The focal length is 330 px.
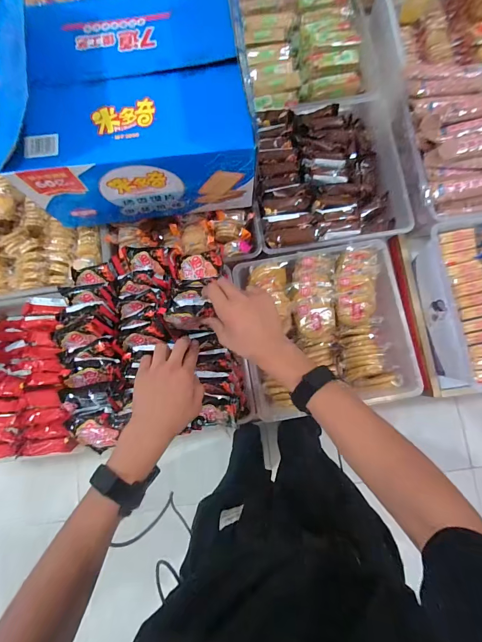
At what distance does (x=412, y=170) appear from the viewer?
61.0cm

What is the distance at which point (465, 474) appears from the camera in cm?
128.2

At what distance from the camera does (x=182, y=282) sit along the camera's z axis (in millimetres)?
534

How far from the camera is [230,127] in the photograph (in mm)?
449

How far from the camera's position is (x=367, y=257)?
24.12 inches

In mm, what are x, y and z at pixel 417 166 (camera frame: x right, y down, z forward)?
(318, -281, 600)

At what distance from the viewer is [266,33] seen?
0.661 m

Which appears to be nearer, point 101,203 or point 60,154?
point 60,154

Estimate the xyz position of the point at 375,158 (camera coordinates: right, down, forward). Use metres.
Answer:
(0.273, -0.330, 0.672)

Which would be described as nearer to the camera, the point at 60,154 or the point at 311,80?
the point at 60,154

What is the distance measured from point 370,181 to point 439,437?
109.7cm

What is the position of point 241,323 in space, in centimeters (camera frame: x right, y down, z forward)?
(0.1, 0.3, 43.0)

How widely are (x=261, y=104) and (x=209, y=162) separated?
0.275 metres

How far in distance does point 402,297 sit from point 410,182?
0.226 m

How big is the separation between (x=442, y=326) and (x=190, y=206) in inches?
20.05

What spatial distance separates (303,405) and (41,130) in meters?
0.498

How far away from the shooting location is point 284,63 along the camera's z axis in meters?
0.652

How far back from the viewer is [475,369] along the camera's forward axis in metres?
0.563

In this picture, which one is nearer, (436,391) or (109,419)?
(109,419)

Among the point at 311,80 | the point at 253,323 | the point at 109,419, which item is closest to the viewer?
the point at 253,323

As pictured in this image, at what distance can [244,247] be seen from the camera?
0.630 m

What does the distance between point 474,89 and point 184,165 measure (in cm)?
52.3

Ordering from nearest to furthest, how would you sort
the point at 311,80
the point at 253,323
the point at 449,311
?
the point at 253,323 → the point at 449,311 → the point at 311,80
